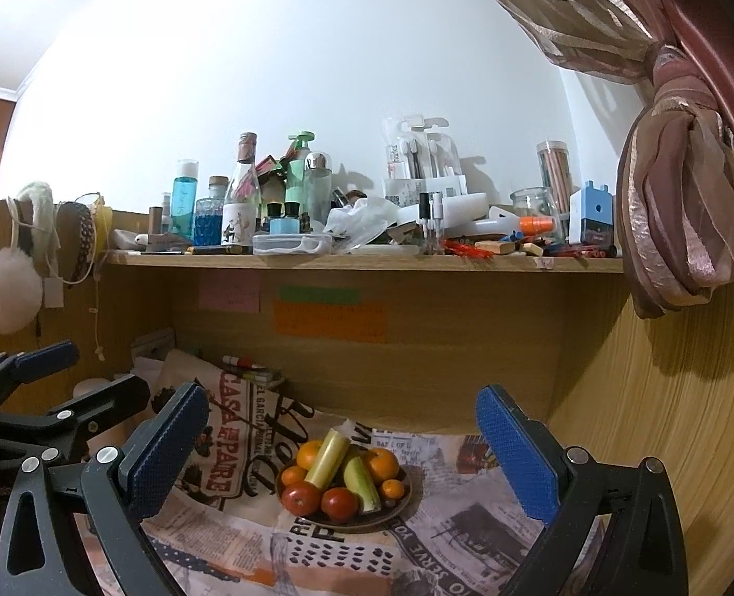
- depth of pixel column 212, row 270: 588 mm
- farther-by pixel column 152, row 380 vs pixel column 401, row 253: 158 mm
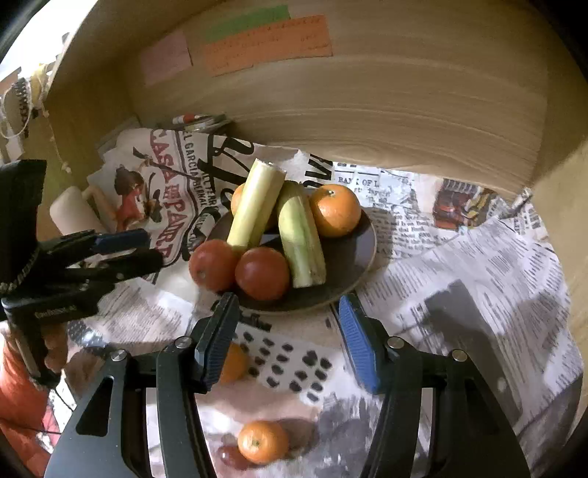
- depth of pixel column 151, row 147: 280 mm
- farther-by pixel column 343, row 221 vs pixel column 221, row 255: 41 mm
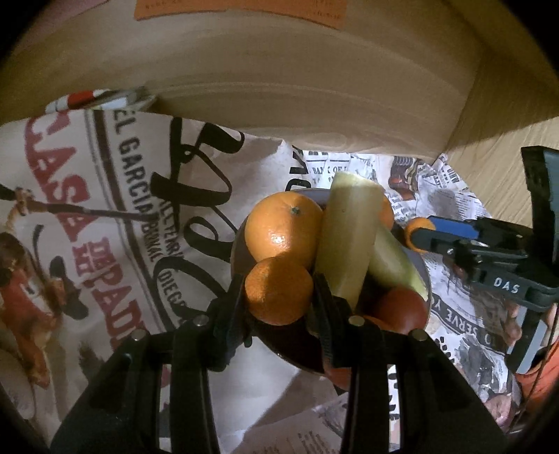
- depth of pixel column 257, row 72: 176 mm
- farther-by pixel column 178, row 101 vs pixel column 232, row 324: 92 mm
